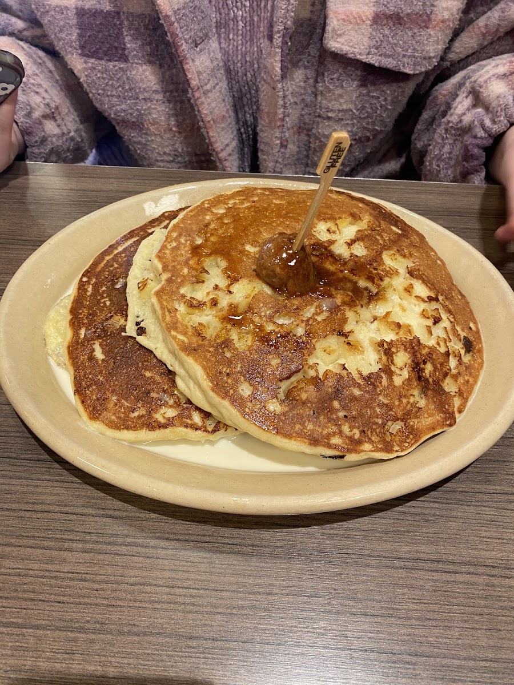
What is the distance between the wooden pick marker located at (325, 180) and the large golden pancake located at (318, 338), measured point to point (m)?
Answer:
That's roughly 0.083 meters.
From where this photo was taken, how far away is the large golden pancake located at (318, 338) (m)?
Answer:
It's about 0.315 meters away.
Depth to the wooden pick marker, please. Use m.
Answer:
0.293 meters or so.
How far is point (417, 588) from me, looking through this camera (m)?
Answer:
0.271 meters, roughly.
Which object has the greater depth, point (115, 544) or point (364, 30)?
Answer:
My answer is point (364, 30).
